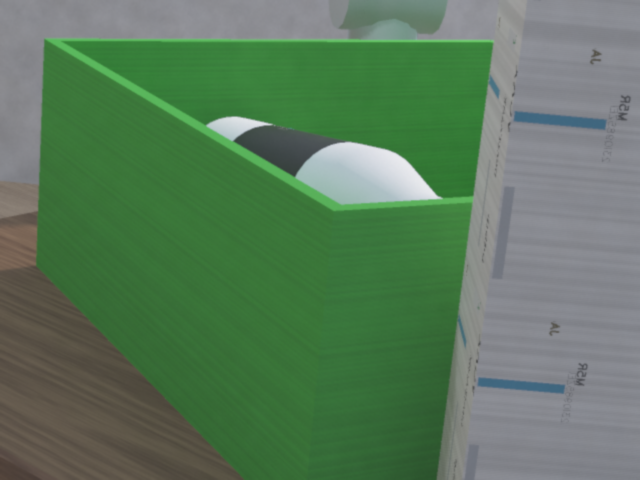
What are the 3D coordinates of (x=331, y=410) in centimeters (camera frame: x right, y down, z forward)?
(0.4, 5.9, 49.1)

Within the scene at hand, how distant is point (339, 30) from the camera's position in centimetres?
332.3

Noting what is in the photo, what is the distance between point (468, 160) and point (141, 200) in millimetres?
296

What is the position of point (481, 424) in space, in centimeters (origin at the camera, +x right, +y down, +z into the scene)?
(4.9, 5.6, 43.0)

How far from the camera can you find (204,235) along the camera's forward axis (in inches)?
21.96

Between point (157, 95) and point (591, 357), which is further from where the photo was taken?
point (157, 95)

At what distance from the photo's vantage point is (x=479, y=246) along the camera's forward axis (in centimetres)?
44.3

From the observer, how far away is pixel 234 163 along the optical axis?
1.738 feet

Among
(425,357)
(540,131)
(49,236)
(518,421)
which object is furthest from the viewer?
(49,236)

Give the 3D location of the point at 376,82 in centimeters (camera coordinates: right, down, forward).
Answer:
(3.2, -8.9, 80.8)

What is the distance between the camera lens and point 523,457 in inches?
17.05

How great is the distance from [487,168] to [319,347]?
88 millimetres

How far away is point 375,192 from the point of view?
60.6 cm

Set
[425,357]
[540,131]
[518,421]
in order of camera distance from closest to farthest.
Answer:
[540,131], [518,421], [425,357]

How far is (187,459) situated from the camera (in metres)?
0.55

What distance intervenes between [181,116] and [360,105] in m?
0.25

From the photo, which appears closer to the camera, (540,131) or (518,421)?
(540,131)

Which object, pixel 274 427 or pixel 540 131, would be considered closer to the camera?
pixel 540 131

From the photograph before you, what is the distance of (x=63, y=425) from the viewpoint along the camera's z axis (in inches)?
22.43

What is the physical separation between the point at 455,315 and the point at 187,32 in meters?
2.90

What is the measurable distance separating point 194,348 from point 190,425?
0.03m

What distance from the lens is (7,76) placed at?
337.8 cm

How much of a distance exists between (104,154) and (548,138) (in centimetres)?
29.5
